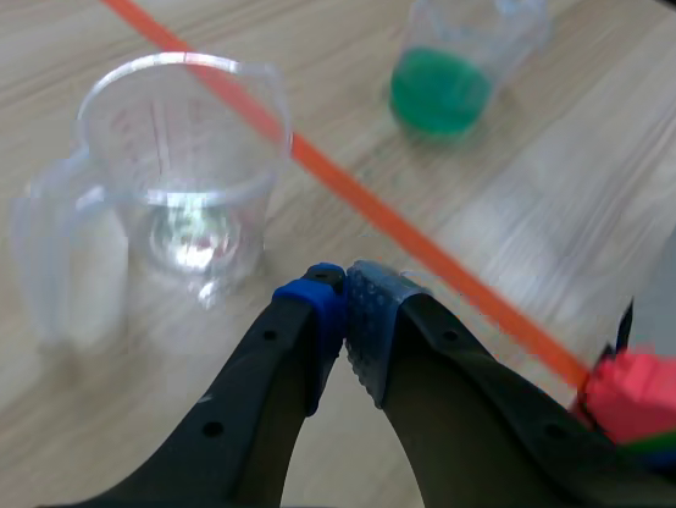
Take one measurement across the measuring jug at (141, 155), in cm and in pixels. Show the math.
Real size ≈ 10.7 cm
Edges: (115, 71), (180, 277)
Size in pixels = √((180 − 115)² + (277 − 71)²) = 216 px
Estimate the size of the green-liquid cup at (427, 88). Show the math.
Real size ≈ 7.2 cm
Edges: (393, 74), (482, 111)
Size in pixels = √((482 − 393)² + (111 − 74)²) = 96 px
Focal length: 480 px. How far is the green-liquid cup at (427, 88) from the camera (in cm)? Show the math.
Distance = focal length × real size ÷ size in pixels = 480 × 7.2 ÷ 96 = 36.0 cm
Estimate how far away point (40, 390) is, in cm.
22.5
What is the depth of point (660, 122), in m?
0.43
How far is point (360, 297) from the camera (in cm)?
11.8
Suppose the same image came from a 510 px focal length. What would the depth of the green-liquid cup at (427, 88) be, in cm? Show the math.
Distance = focal length × real size ÷ size in pixels = 510 × 7.2 ÷ 96 = 38.2 cm
